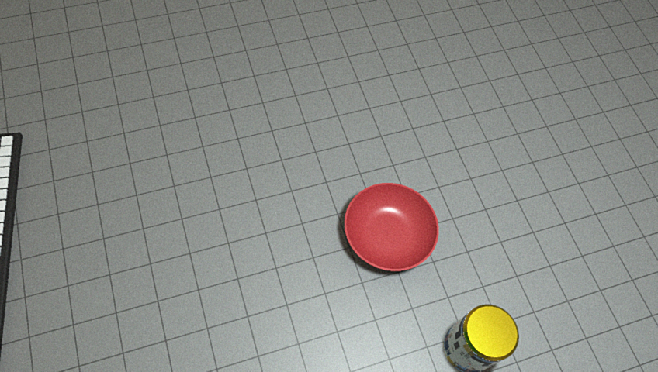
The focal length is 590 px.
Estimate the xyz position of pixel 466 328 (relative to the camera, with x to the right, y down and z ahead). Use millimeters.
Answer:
(179, 186, 761)

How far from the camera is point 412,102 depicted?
3.441ft

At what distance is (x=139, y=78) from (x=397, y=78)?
18.10 inches

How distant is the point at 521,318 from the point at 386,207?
26.4 cm

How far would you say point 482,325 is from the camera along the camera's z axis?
76.4 cm

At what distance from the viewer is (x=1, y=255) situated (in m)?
0.85

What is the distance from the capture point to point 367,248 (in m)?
0.91

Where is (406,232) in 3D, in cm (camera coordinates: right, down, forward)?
(12.3, 7.5, 93.0)

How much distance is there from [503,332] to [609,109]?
1.773 feet

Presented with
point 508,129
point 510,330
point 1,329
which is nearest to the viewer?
point 510,330

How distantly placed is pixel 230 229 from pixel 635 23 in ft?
2.97

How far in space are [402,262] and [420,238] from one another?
0.171ft

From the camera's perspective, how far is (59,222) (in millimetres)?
896

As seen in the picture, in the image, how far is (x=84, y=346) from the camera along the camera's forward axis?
2.686 feet

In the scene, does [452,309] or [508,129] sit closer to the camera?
[452,309]

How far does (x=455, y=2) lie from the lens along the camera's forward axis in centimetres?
116.5

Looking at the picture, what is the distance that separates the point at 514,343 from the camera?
757 mm

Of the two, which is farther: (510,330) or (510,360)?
(510,360)

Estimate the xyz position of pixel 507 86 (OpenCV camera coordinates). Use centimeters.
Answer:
(33.1, -18.4, 108.2)

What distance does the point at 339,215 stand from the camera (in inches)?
36.95

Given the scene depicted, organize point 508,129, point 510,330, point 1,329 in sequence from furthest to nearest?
point 508,129
point 1,329
point 510,330

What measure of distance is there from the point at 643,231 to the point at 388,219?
16.84 inches

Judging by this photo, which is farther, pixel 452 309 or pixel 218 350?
pixel 452 309
